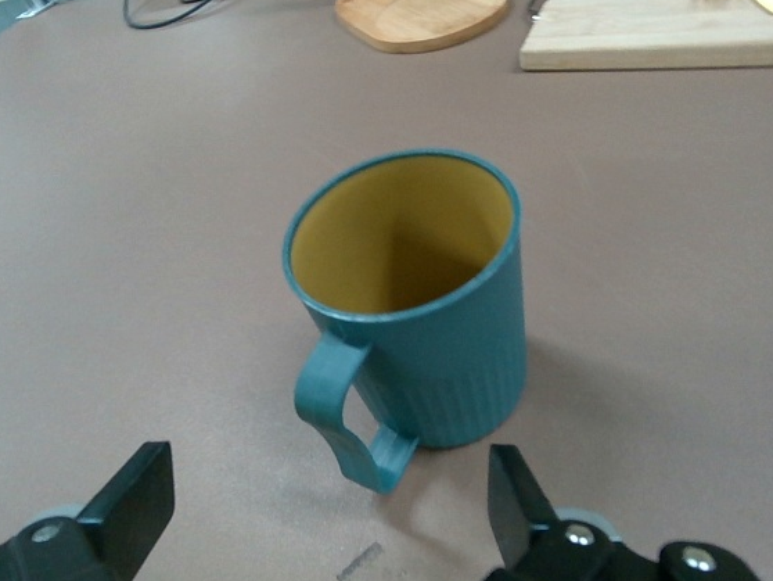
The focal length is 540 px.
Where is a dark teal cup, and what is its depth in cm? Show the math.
Pixel: (402, 253)
Edges: (398, 152), (410, 458)
Size in pixels = √((410 − 398)² + (458 − 152)²) = 306 px
Physical size ≈ 12.1 cm
Depth = focal length × physical size / size in pixels = 540 × 12.1 / 306 = 21.4 cm
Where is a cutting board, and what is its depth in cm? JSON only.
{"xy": [626, 9], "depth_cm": 40.4}
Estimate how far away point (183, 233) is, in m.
0.39
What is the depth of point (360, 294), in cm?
23.0
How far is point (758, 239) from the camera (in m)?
0.26
